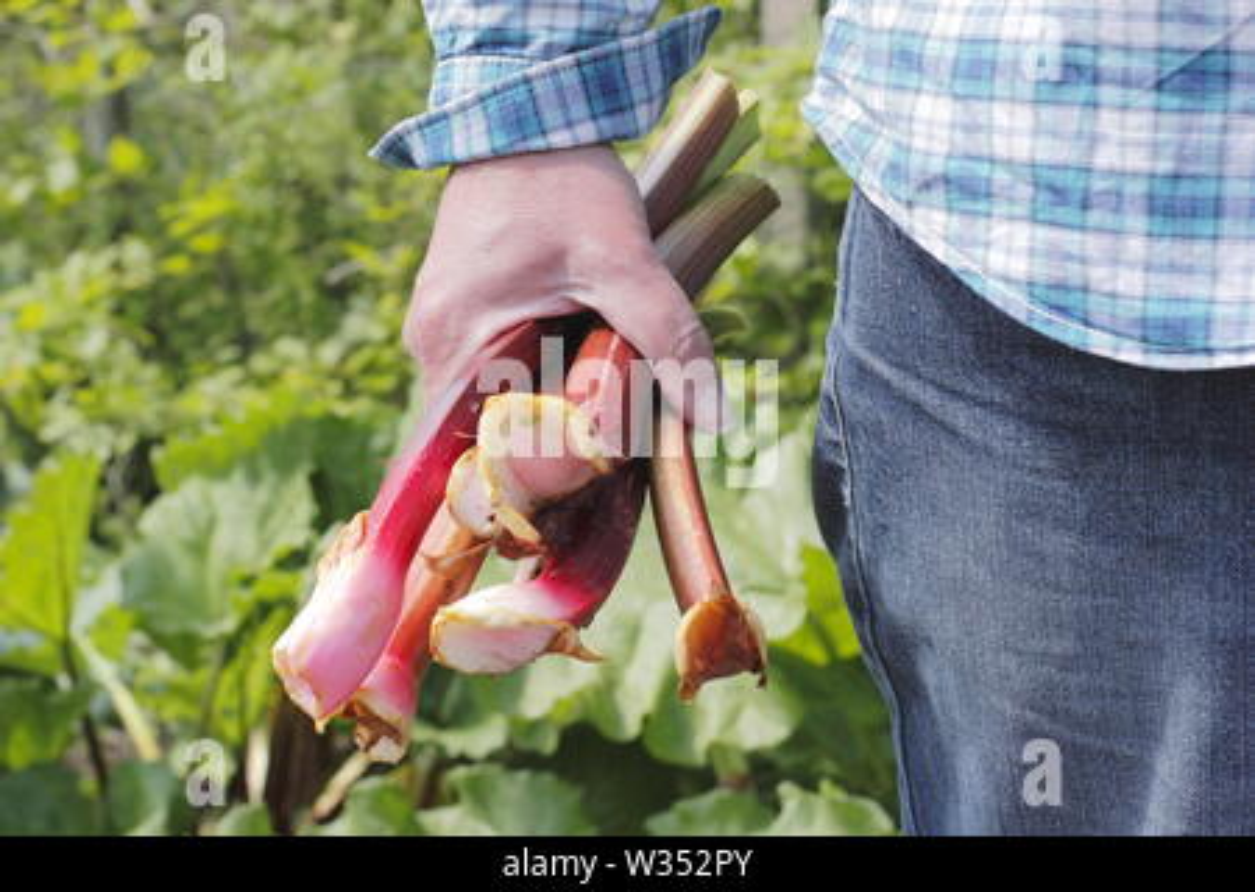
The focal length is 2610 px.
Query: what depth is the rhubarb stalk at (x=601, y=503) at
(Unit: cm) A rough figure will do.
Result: Approx. 86 cm
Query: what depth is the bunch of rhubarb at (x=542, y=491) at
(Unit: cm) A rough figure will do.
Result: Approx. 82 cm
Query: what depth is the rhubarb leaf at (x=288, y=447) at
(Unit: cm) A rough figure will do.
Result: Approx. 180 cm
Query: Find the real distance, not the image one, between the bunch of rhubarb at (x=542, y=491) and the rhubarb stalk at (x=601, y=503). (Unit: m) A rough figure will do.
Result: Approx. 0.04 m
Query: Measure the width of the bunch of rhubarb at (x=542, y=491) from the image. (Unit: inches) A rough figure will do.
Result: Approx. 5 in
